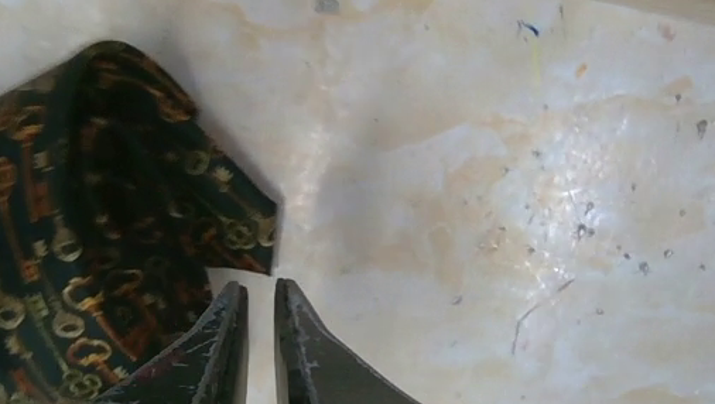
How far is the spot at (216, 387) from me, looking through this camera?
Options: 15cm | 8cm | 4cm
8cm
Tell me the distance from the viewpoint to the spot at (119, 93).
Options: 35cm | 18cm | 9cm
18cm
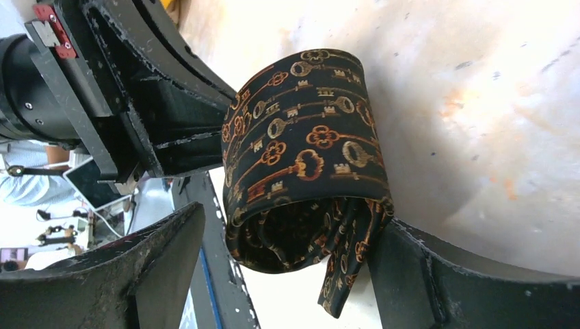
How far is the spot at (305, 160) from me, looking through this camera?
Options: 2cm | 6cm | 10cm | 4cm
10cm
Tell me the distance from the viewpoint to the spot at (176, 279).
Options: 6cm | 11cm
11cm
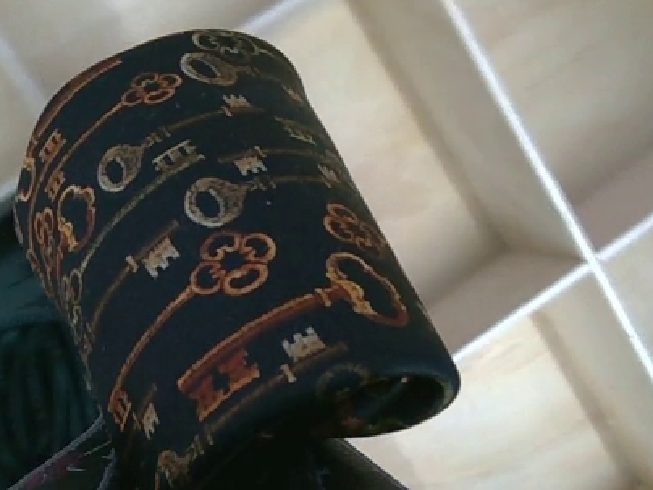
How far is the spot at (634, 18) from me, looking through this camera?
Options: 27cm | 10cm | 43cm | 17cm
27cm
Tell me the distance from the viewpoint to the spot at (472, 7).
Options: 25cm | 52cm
25cm
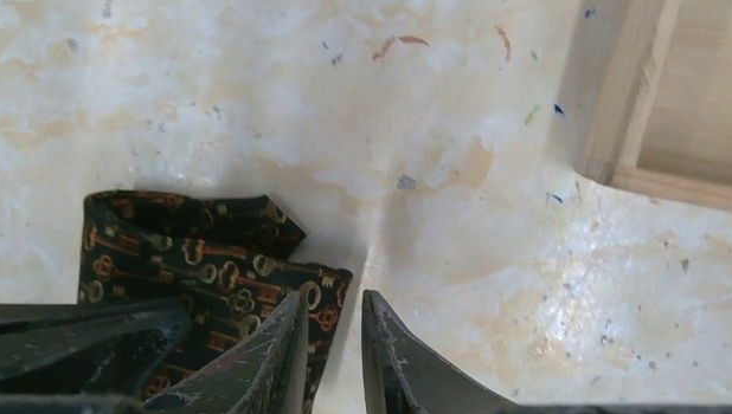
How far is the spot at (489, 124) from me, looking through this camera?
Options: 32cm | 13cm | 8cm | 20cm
20cm
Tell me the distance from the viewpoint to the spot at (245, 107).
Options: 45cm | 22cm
22cm
